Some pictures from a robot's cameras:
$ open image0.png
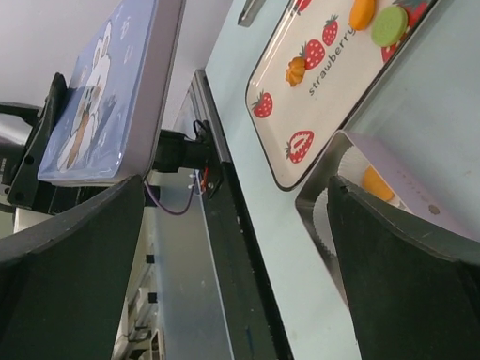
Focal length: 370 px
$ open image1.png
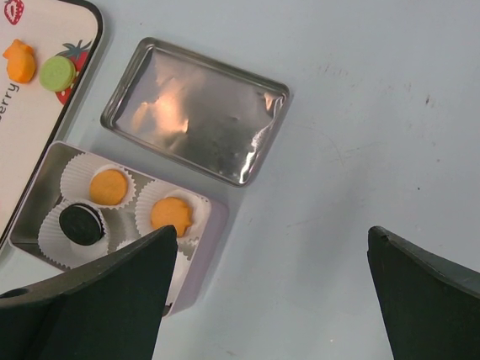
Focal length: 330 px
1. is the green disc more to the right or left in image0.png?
Right
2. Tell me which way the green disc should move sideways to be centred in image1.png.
Right
